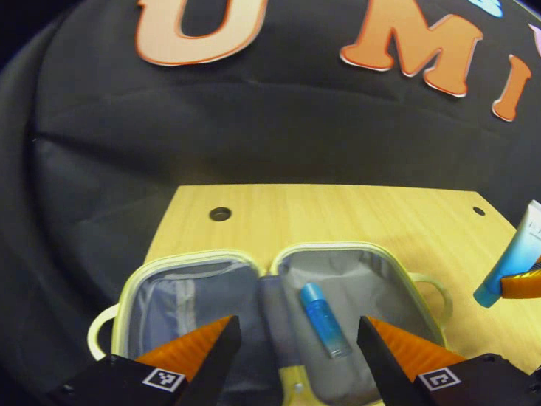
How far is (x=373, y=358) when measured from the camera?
0.299 feet

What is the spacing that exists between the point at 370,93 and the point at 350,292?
49.1 cm

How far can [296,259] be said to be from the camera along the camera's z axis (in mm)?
397

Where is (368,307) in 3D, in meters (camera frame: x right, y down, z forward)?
(0.166, 0.204, 0.345)

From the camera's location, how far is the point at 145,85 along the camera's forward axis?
440 millimetres

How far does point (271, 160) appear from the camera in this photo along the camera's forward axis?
24.60 inches

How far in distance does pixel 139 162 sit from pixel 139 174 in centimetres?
5.0

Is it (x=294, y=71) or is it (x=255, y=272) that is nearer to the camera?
(x=255, y=272)

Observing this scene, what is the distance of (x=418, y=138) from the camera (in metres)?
0.54

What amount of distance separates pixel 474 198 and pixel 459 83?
1.789 ft

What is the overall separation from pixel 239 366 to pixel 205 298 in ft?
0.43

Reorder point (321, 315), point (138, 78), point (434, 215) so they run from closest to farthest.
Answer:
point (321, 315)
point (138, 78)
point (434, 215)

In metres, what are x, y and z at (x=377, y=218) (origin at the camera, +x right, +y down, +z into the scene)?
(0.282, 0.042, 0.577)

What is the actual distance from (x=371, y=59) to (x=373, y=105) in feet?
0.44

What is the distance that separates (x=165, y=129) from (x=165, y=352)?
22.48 inches

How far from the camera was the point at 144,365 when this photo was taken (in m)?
0.07

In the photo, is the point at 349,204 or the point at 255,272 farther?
the point at 349,204

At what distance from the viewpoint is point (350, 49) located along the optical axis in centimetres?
38.3

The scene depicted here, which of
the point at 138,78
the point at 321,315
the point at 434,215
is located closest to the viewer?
the point at 321,315

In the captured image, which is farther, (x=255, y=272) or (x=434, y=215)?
(x=434, y=215)

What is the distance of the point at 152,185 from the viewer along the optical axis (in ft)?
2.18

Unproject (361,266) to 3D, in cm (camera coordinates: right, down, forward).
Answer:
(16.9, 13.5, 40.4)

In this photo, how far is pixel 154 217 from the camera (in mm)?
713
